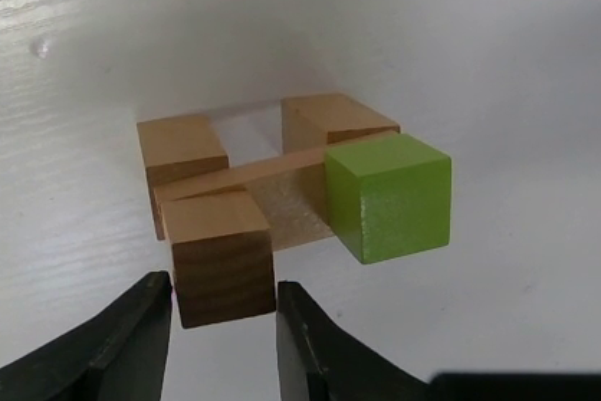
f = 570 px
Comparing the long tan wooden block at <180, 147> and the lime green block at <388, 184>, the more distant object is the long tan wooden block.
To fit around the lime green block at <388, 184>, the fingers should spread 0.032 meters.
